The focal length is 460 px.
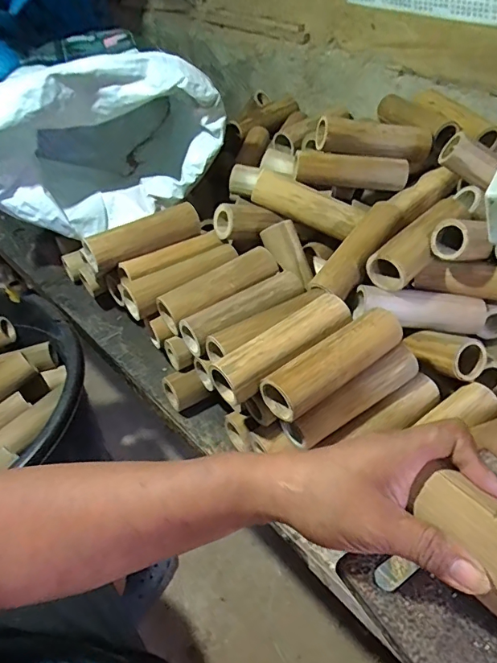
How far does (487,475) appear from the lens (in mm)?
271

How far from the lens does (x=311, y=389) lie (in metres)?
0.473

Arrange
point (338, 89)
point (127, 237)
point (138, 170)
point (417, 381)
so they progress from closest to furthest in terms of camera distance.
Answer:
1. point (417, 381)
2. point (127, 237)
3. point (338, 89)
4. point (138, 170)

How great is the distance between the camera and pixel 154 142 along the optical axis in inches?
47.53

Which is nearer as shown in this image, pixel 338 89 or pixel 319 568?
pixel 319 568

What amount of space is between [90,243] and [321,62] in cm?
67.4

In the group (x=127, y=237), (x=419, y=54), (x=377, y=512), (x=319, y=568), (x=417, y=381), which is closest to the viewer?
(x=377, y=512)

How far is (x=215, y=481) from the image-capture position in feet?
0.986

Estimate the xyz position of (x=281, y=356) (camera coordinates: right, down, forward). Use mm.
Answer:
(37, 28, 508)

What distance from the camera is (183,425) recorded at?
655mm

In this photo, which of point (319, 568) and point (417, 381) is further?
point (417, 381)

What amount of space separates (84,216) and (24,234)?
226mm

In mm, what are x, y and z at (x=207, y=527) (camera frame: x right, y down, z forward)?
(-27, 130, 303)

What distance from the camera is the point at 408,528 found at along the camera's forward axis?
257 mm

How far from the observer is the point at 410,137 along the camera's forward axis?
28.05 inches

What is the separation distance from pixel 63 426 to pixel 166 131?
2.664 feet

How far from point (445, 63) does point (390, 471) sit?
2.765 ft

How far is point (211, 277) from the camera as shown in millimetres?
641

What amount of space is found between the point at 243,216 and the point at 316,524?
51.7 cm

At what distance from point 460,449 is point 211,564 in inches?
35.64

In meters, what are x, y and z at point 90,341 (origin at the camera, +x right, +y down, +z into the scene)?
(-0.277, 0.018, 0.799)

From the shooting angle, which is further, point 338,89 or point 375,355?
point 338,89

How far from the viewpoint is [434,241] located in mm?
606
